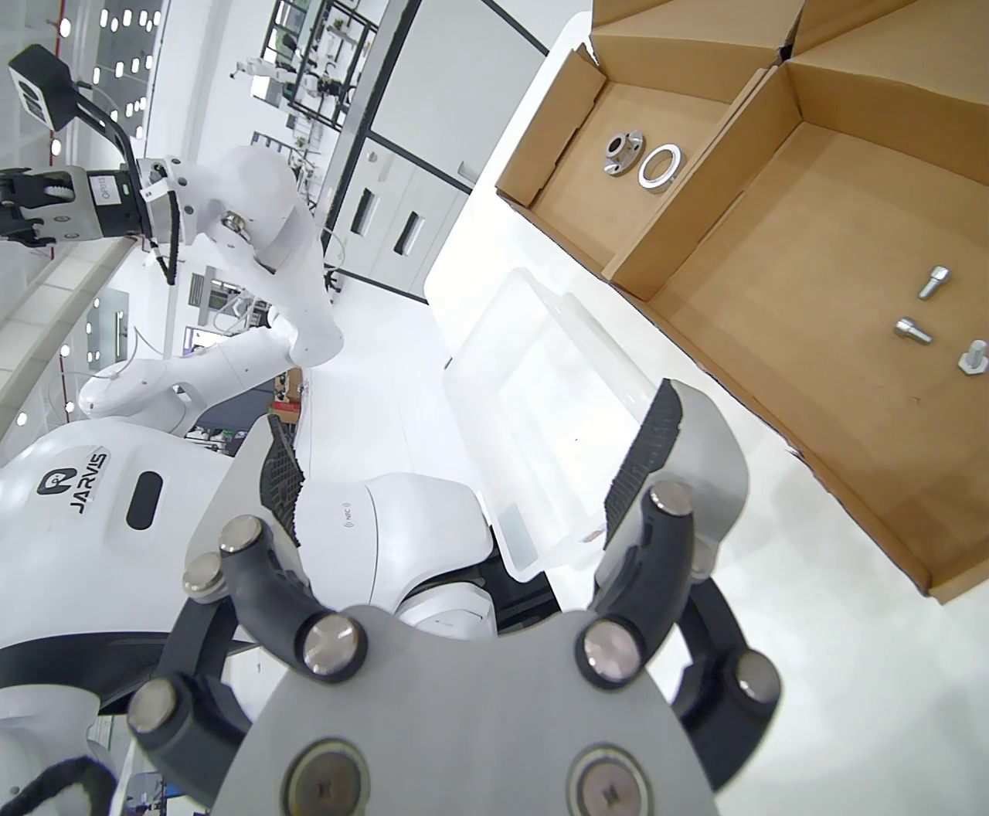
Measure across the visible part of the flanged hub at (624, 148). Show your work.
True span ≈ 4.8 cm
Opposite edges: (621, 174), (627, 133)
Span in the image = sqrt((627 - 621)^2 + (174 - 133)^2) = 41 px
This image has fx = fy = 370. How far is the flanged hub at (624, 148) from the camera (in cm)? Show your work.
Distance = focal length * true span / span in the image = 370 * 4.8 / 41 = 43.3 cm
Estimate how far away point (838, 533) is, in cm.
23.2
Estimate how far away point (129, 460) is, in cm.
38.5
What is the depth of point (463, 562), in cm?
54.5
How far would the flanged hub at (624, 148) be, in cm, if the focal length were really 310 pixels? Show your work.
Distance = focal length * true span / span in the image = 310 * 4.8 / 41 = 36.3 cm
